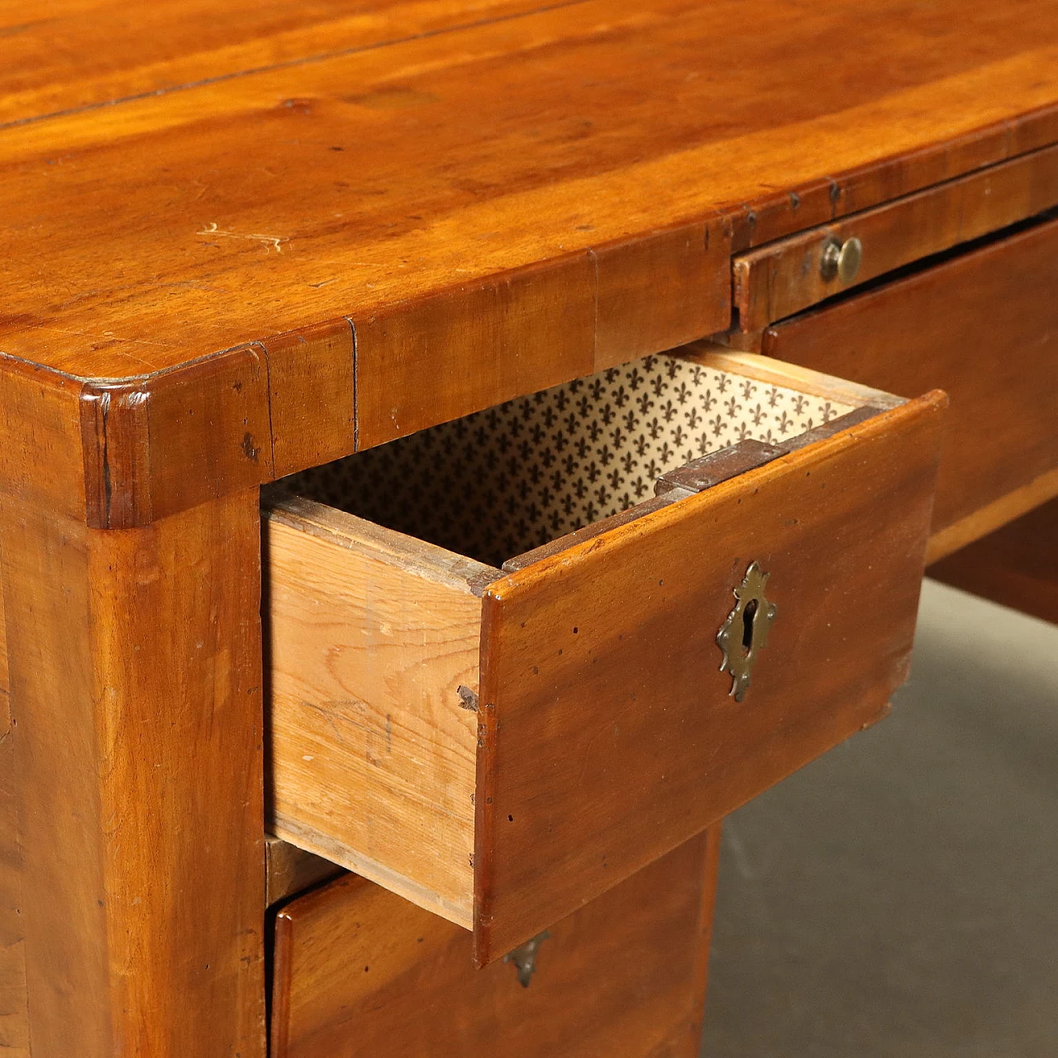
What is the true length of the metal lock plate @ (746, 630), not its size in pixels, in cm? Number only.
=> 6.8
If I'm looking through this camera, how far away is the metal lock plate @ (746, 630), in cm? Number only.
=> 130.4
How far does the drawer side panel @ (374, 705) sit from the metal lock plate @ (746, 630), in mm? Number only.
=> 194
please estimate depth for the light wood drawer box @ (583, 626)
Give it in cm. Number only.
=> 119.8
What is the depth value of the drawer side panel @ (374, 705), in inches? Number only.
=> 48.8
